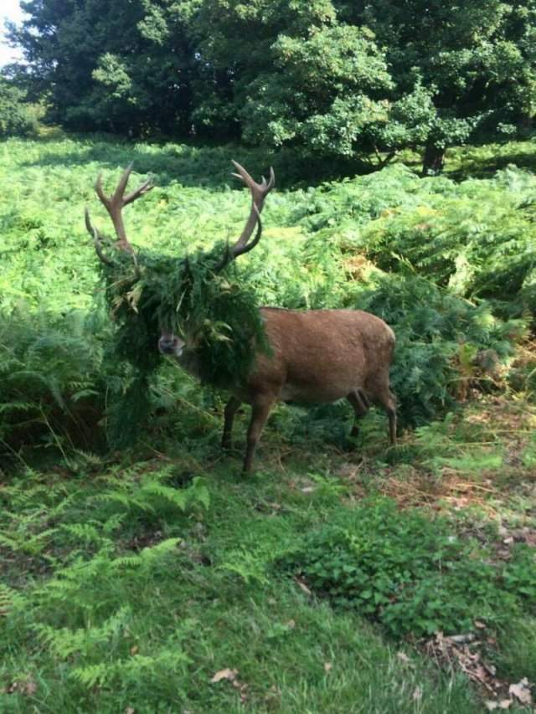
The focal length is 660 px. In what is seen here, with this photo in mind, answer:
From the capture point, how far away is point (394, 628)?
3719mm

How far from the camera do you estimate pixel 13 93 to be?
5188cm

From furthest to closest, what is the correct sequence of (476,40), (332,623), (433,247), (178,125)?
(178,125), (476,40), (433,247), (332,623)

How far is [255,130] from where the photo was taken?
71.8 feet

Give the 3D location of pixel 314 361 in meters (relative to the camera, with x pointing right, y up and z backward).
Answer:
(0.44, -0.04, -6.28)

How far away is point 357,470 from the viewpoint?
6.30 meters

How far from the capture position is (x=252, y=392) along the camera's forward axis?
19.4 feet

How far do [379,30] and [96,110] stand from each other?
2653cm

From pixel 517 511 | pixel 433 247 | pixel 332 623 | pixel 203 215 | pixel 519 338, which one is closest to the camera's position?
pixel 332 623

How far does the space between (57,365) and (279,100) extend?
1773 cm

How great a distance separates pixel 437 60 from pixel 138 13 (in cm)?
2858

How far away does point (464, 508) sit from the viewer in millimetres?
5148

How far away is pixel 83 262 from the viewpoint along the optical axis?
11.2 m

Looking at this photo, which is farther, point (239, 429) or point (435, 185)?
point (435, 185)

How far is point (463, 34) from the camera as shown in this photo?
21.0 metres

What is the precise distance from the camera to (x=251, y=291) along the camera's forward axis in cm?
541

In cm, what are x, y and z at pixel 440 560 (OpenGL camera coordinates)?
(111, -131, -423)

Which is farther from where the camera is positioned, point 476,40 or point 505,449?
point 476,40

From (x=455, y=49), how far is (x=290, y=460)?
64.5ft

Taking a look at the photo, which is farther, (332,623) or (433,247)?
(433,247)

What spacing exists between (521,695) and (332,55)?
67.0ft

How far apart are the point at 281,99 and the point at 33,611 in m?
20.4

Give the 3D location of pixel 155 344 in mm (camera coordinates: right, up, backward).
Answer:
(-922, 103, -5371)
